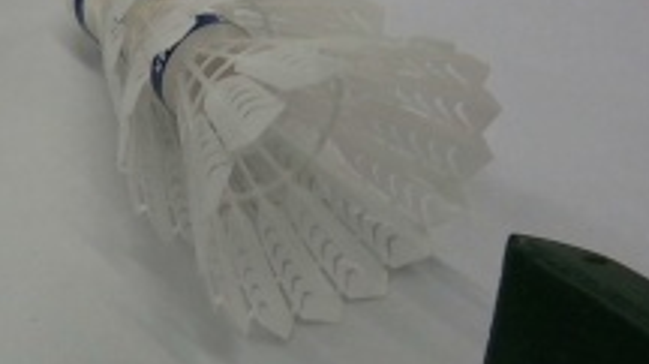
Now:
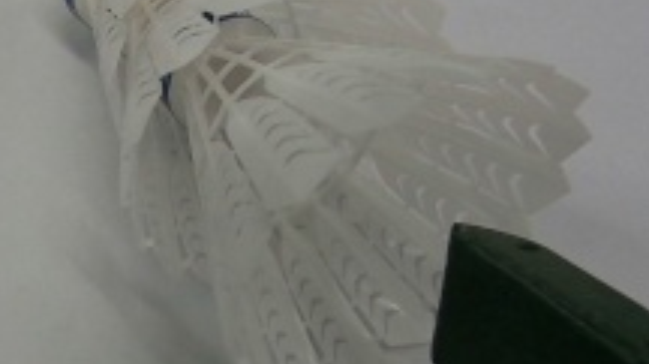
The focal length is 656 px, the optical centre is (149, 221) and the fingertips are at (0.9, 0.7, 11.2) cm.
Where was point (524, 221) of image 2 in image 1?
[460, 189]
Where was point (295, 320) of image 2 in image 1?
[268, 275]
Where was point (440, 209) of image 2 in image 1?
[392, 182]
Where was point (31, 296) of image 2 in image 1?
[40, 258]
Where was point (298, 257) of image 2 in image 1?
[272, 225]
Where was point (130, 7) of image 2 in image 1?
[127, 11]
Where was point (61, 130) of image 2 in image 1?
[71, 126]
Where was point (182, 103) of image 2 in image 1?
[172, 94]
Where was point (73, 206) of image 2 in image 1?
[80, 185]
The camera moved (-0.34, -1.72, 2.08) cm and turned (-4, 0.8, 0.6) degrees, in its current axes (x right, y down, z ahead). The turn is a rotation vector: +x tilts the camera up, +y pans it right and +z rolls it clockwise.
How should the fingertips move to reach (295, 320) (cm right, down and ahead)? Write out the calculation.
In image 1: (268, 275)
Lens distortion: small
Without the rotation = (268, 275) rotated by (4, -0.8, -0.6) degrees = (259, 228)
Shift in y = 228 − 320 = -92 px
Pixels from centre = 228 − 221 = 7 px
Depth = (focal length × move down − pixels from centre × move ahead) / shift = (656 × (-1.72) − 7 × 2.08) / (-92) = (-1128.32 − 14.56) / (-92) = -1142.88 / (-92) = 12.4 cm
Right of the camera = (x − centre x) × depth / focal length = (295 − 149) × 12.4 / 656 = 2.8 cm
Down from the camera = (y − centre y) × depth / focal length = (320 − 221) × 12.4 / 656 = 1.9 cm
From the fingertips = (right, down, depth) − fingertips = (2.8, 1.9, 12.4) − (0.9, 0.7, 11.2) = (1.9, 1.2, 1.2) cm
Between the fingers? maybe
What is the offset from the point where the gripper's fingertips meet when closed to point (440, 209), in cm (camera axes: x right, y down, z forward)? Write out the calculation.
In image 1: (392, 182)
Lens distortion: small
Without the rotation = (392, 182) rotated by (4, -0.8, -0.6) degrees = (383, 134)
Shift in y = 134 − 209 = -75 px
Pixels from centre = 134 − 221 = -87 px
Depth = (focal length × move down − pixels from centre × move ahead) / shift = (656 × (-1.72) − (-87) × 2.08) / (-75) = (-1128.32 − (-180.96)) / (-75) = -947.36 / (-75) = 12.6 cm
Right of the camera = (x − centre x) × depth / focal length = (440 − 149) × 12.6 / 656 = 5.6 cm
Down from the camera = (y − centre y) × depth / focal length = (209 − 221) × 12.6 / 656 = -0.2 cm
From the fingertips = (right, down, depth) − fingertips = (5.6, -0.2, 12.6) − (0.9, 0.7, 11.2) = (4.7, -0.9, 1.4) cm
Between the fingers? no
